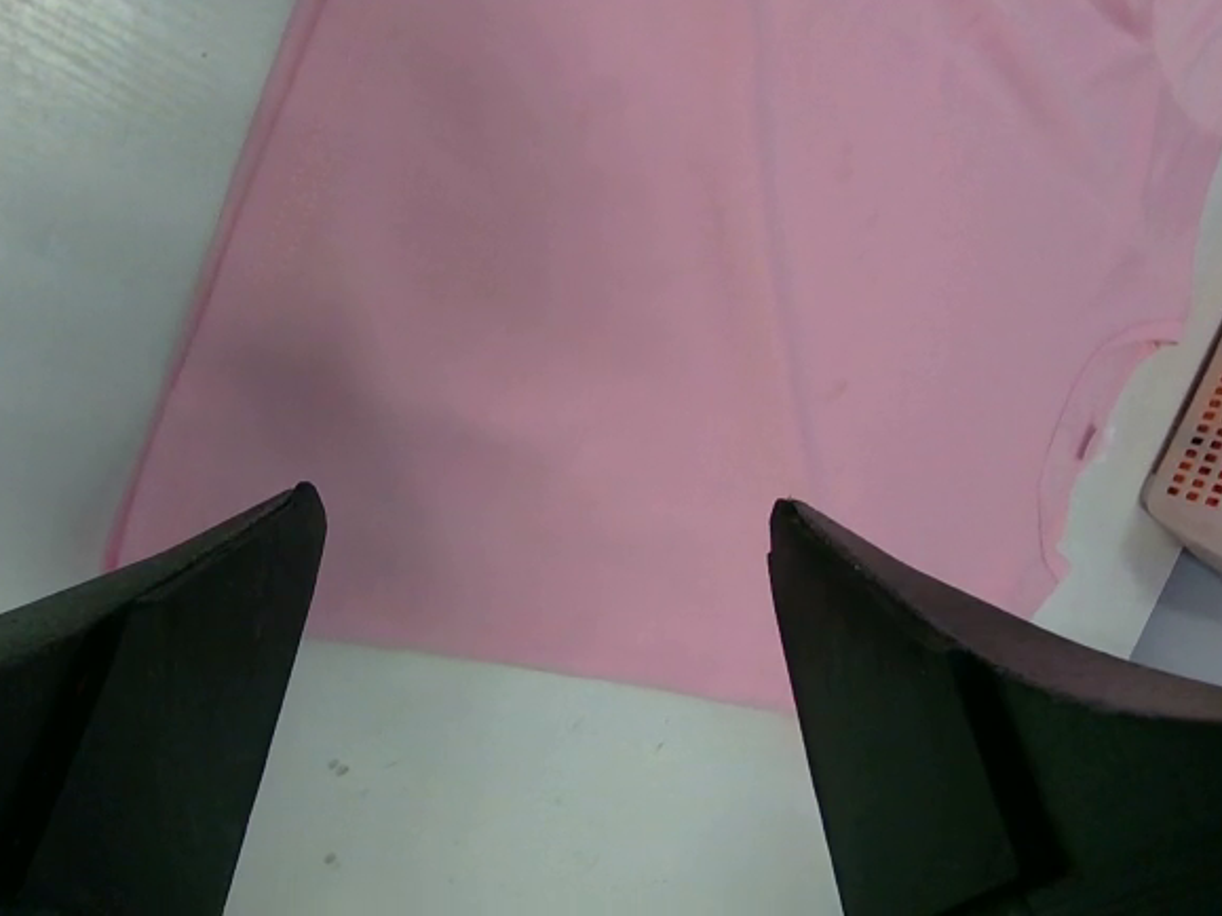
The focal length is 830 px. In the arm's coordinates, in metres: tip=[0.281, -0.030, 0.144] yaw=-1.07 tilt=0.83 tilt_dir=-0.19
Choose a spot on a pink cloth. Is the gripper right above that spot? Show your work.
Pink cloth: pixel (646, 220)
Where the gripper would land: (312, 370)
Gap right in the picture: about 0.127 m
Gap up in the picture: about 0.043 m
Picture right, in the arm's axes = (cos(yaw), sin(yaw)) = (cos(-1.07), sin(-1.07)) = (0.480, -0.877)
Picture up, in the arm's axes = (-sin(yaw), cos(yaw)) = (0.877, 0.480)
Move = gap right * picture right + gap up * picture up = 0.127 * (0.480, -0.877) + 0.043 * (0.877, 0.480) = (0.099, -0.091) m
New position = tip + move = (0.281, -0.030) + (0.099, -0.091) = (0.380, -0.121) m
Length of the move = sqrt(0.099^2 + (-0.091)^2) = 0.134 m
Lined up (within 0.02 m)? 0.134 >= 0.02, so no
